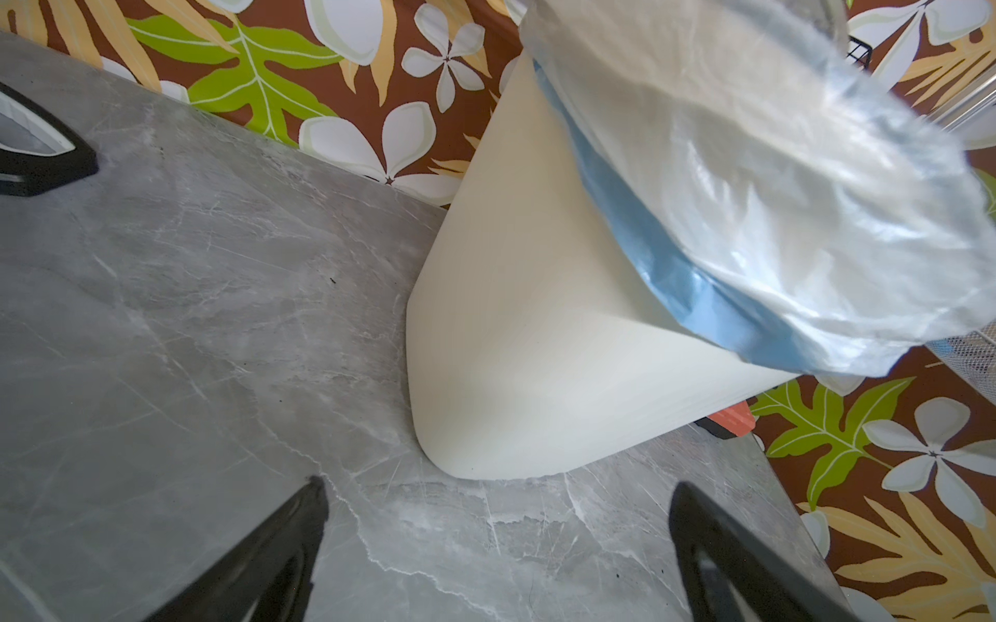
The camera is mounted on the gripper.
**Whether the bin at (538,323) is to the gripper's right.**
yes

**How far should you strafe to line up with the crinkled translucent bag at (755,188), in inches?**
right: 2.6

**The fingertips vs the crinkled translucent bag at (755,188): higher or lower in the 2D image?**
lower

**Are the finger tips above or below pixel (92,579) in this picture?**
above

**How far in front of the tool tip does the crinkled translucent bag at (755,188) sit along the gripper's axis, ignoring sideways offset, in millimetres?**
28

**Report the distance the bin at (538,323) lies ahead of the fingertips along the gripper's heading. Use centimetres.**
8.2

